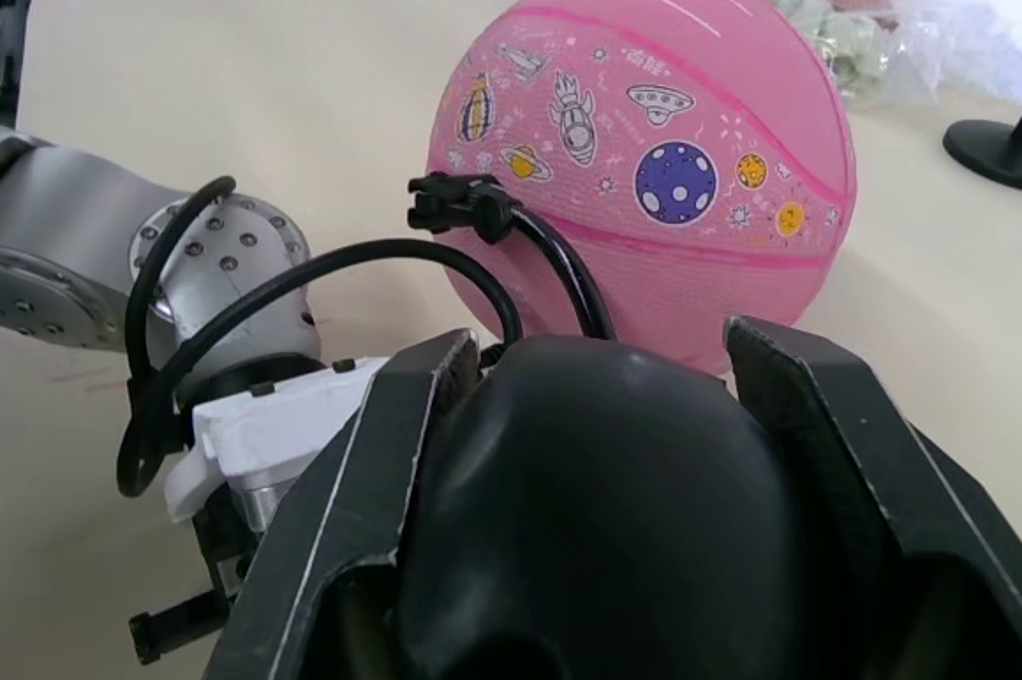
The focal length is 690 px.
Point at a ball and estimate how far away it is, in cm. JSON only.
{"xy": [649, 178], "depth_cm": 21.5}
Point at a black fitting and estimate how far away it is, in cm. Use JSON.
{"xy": [460, 205], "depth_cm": 20.5}
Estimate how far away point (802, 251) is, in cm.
23.7
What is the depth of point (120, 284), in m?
0.218
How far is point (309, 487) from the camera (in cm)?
6.4
